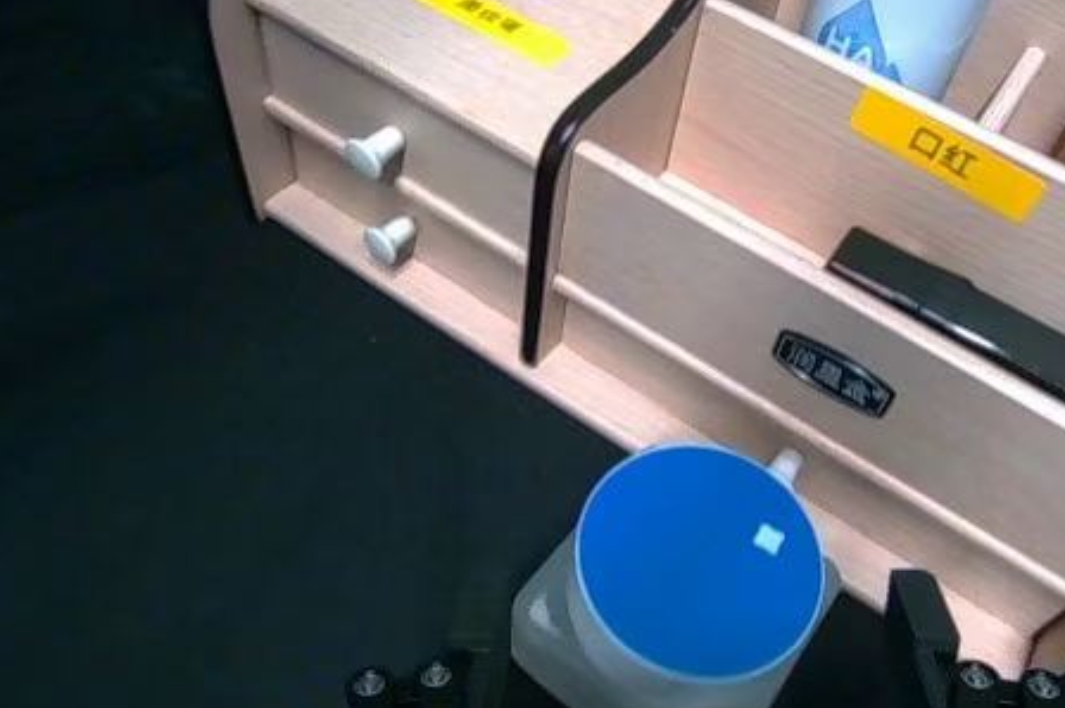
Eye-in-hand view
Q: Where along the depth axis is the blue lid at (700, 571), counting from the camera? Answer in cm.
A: 19.5 cm
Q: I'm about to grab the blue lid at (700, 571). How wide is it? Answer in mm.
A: 52 mm
